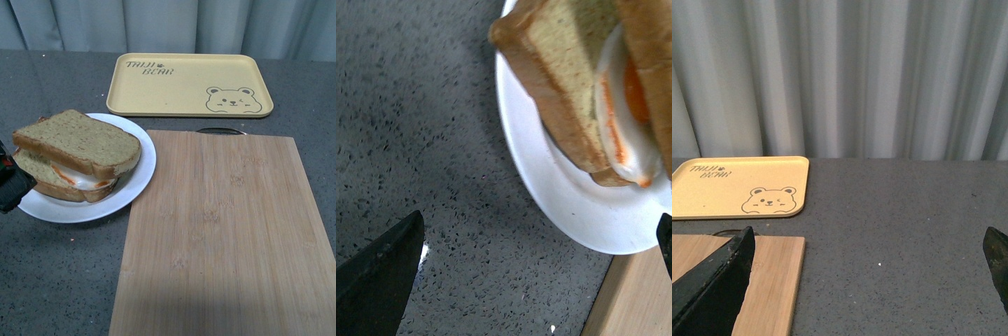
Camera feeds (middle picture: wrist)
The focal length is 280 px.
the point at 643,264 depth estimate (centimeters) ... 20.3
the plate located at 568,203 camera depth (centimeters) ... 15.6
the point at 613,186 depth value (centimeters) ... 18.4
depth reading for the point at 463,171 (centimeters) ... 15.1
Distance (the plate located at 568,203, the point at 403,175) (centimeters) ... 8.9
